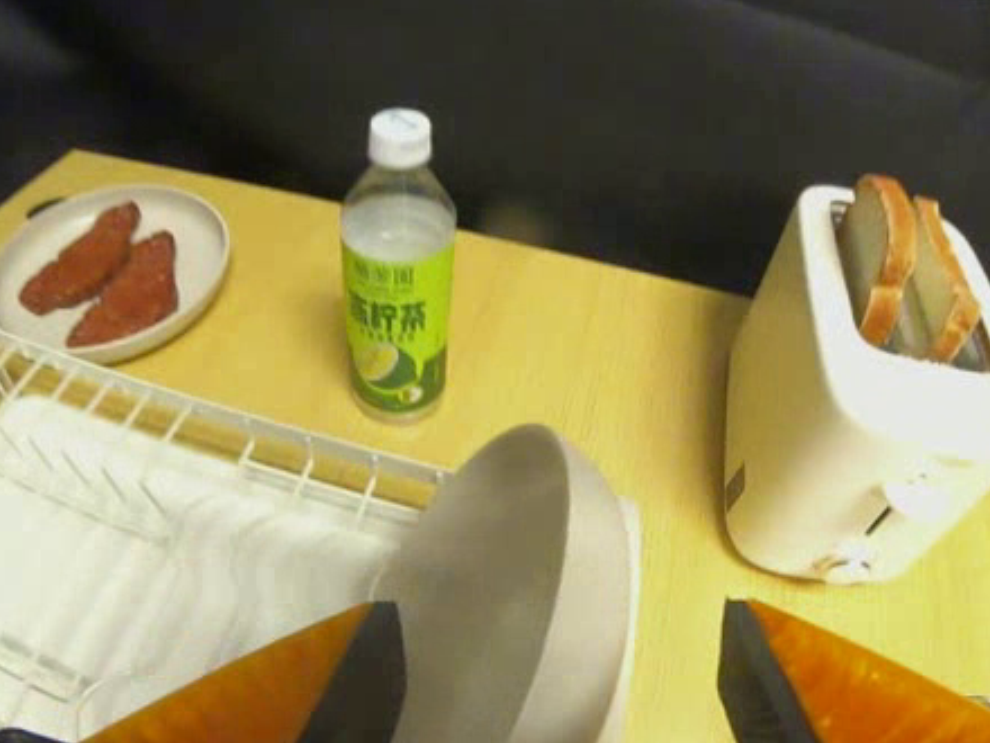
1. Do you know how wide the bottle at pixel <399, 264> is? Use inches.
Probably around 2.2 inches.
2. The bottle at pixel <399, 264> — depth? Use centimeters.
I'd say 34.9 centimeters.
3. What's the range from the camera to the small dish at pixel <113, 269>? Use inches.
Somewhere near 18.2 inches.
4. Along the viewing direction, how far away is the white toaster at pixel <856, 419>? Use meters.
Maybe 0.307 meters.
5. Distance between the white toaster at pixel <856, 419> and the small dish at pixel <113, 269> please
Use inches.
Roughly 19.7 inches in a straight line.
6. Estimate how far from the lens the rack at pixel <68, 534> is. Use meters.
Depth: 0.324 meters.
